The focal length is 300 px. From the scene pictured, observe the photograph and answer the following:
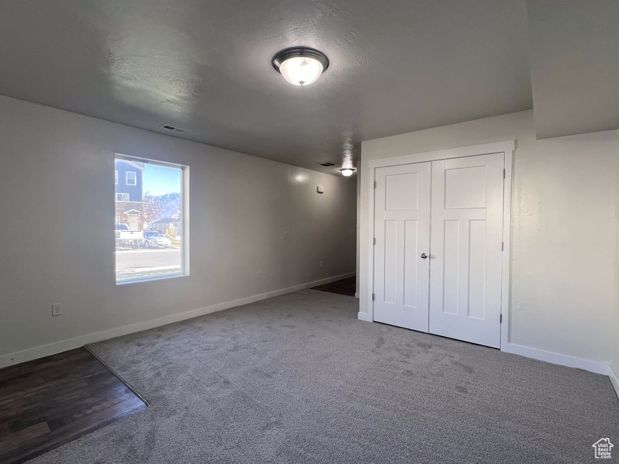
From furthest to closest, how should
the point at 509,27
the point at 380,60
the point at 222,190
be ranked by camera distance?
1. the point at 222,190
2. the point at 380,60
3. the point at 509,27

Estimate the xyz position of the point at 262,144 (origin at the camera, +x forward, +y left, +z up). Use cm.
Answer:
(450, 70, 131)

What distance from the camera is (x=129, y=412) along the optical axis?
2.17 m

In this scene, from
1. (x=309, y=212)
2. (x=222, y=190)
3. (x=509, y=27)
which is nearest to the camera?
(x=509, y=27)

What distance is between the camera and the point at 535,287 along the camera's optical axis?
3084mm

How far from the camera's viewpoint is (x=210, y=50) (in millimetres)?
2080

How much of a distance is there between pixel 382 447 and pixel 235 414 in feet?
3.32

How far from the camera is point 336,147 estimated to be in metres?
4.67

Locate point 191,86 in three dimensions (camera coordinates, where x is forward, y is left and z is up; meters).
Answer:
(2.62, 1.02, 1.26)

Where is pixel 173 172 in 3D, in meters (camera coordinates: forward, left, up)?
(4.30, 1.93, 0.85)

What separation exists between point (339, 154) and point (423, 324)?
9.71 feet

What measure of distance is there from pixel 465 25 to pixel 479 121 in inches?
73.8

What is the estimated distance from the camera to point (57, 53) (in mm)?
2127

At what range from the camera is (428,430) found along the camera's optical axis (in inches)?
77.7

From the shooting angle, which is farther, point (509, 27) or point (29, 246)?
point (29, 246)

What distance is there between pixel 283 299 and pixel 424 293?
258 centimetres

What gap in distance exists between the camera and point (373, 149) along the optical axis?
13.8ft

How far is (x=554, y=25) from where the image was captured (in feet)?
4.33

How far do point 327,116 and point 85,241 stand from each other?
3.04 m

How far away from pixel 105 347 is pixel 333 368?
252 cm

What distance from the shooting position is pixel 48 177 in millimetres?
3137

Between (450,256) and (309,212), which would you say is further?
(309,212)

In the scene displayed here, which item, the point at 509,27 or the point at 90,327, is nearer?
the point at 509,27
